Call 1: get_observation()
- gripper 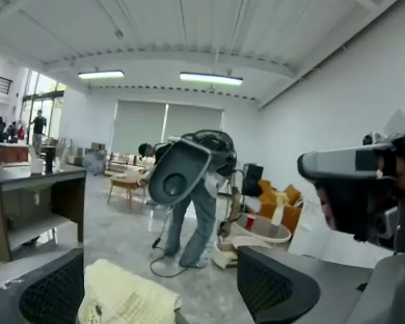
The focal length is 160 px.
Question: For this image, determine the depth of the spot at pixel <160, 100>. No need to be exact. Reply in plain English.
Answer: The photo places the spot at pixel <160, 100> at a depth of 429 cm.

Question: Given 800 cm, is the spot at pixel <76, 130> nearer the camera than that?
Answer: Yes

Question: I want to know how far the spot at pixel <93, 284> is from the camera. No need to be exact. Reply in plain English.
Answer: Measured from the camera, the spot at pixel <93, 284> is 15 cm away.

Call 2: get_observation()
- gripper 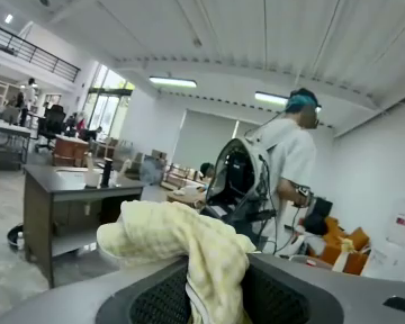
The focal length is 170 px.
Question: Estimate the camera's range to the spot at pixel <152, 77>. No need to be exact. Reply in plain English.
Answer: The estimated depth of the spot at pixel <152, 77> from the camera is 348 cm.

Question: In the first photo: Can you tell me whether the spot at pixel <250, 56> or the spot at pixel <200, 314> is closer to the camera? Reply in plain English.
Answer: From the camera's viewpoint, the closer of the spot at pixel <250, 56> and the spot at pixel <200, 314> is the spot at pixel <200, 314>.

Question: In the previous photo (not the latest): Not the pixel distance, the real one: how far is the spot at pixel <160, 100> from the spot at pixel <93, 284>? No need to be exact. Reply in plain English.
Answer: Measured in 3D, the distance from the spot at pixel <160, 100> to the spot at pixel <93, 284> is 471 cm.

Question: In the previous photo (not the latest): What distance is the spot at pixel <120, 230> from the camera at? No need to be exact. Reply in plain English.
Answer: The depth of the spot at pixel <120, 230> is 152 cm.

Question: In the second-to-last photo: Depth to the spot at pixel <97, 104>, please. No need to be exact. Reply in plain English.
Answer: Seen from the camera, the spot at pixel <97, 104> lies at a depth of 399 cm.

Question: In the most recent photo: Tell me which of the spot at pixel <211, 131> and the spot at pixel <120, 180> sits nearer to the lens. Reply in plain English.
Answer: The nearer to the camera, of the spot at pixel <211, 131> and the spot at pixel <120, 180>, is the spot at pixel <120, 180>.

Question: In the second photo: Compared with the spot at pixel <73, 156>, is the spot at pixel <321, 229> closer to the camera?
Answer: Yes

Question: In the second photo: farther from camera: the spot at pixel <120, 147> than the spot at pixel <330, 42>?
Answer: Yes

